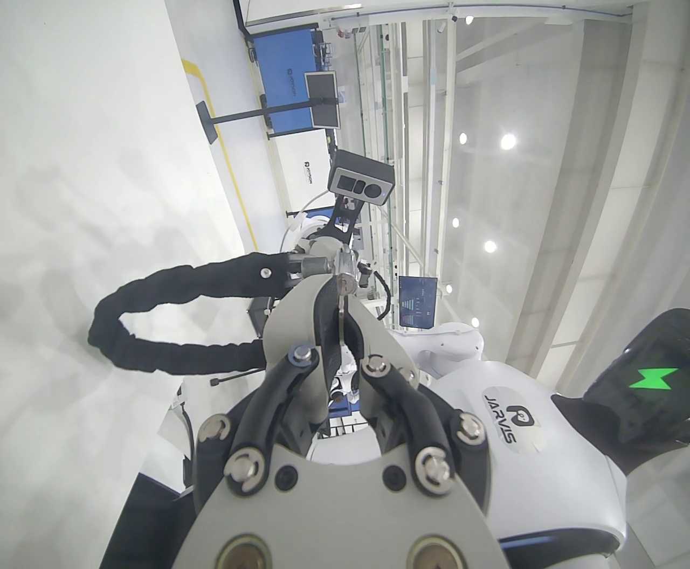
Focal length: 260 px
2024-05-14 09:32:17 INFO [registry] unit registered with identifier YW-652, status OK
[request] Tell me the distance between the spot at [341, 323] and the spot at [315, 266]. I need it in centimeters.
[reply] Around 8.0 centimetres.
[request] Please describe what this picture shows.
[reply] The picture shows a sideways view past a robotic gripper in a bright indoor facility, with a white robot body, a looped black sleeved cable, screens and ceiling lights in view.
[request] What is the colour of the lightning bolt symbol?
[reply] Bright green.
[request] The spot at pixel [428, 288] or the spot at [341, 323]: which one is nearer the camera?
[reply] The spot at [341, 323].
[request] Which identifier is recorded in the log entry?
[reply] The recorded identifier is YW-652.
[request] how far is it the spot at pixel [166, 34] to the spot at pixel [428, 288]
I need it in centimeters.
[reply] Around 374.4 centimetres.
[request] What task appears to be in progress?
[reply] No definite task is evident, although two robotic grippers appear to be facing each other with their jaws close together.
